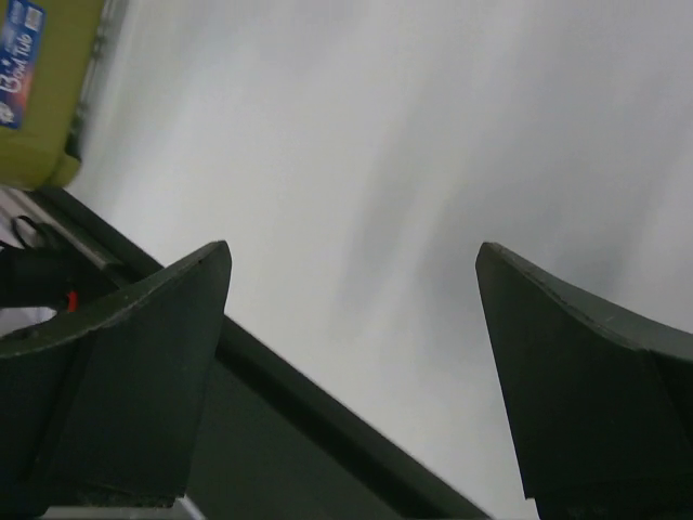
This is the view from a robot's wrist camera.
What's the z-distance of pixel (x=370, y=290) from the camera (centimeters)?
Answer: 26.5
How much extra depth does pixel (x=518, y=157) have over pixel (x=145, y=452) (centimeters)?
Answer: 14.2
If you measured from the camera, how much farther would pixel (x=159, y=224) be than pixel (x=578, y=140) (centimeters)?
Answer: 16.7
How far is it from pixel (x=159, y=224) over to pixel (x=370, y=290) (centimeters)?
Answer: 22.4
